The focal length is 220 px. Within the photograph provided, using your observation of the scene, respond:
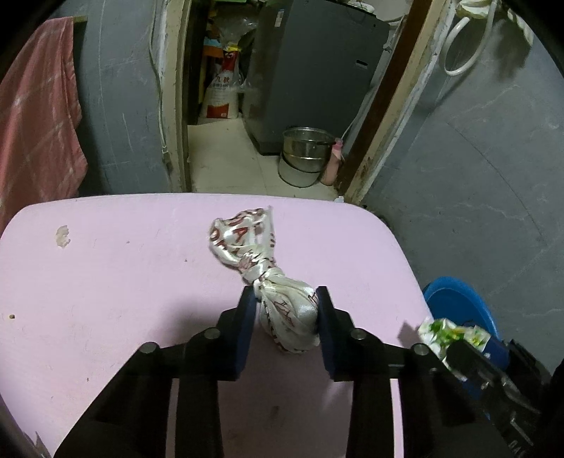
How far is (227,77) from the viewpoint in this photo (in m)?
1.04

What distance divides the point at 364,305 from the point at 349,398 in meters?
0.07

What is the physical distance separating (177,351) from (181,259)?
0.07m

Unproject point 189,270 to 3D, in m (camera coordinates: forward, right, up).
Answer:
(0.127, -0.060, -0.021)

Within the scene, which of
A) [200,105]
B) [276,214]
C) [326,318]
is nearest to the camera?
[326,318]

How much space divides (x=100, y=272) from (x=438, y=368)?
189 millimetres

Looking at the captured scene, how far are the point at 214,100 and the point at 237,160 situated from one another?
22.33 inches

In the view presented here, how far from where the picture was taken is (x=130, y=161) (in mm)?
483

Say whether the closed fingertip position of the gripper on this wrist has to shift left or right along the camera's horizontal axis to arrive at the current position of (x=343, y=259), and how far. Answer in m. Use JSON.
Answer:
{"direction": "right", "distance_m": 0.046}

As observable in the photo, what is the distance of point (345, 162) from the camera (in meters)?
0.90

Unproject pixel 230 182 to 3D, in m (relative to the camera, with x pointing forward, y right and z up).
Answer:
(0.899, -0.228, 0.239)

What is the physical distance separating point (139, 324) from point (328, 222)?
0.16 metres

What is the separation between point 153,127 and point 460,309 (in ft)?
2.66

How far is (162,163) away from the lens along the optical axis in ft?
1.75

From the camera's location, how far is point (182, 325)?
10.6 cm

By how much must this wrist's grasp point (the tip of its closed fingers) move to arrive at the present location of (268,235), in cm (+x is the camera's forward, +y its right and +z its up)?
(0.1, -0.9, 3.6)

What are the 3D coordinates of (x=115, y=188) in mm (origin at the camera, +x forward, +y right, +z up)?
(528, -538, 159)

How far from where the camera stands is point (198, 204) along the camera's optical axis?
6.27 inches

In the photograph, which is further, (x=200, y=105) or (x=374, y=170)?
(x=200, y=105)

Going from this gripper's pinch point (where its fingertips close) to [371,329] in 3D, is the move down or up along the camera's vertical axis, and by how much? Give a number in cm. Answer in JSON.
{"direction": "down", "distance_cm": 2.7}

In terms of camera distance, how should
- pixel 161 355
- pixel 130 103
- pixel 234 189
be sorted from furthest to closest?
1. pixel 234 189
2. pixel 130 103
3. pixel 161 355

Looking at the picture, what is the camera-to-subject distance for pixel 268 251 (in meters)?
0.13

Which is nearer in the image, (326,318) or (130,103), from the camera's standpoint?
(326,318)

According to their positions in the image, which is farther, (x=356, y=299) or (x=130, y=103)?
(x=130, y=103)

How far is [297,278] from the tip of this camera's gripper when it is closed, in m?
0.02

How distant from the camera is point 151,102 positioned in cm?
38.0

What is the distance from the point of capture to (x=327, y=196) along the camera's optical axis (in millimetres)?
966
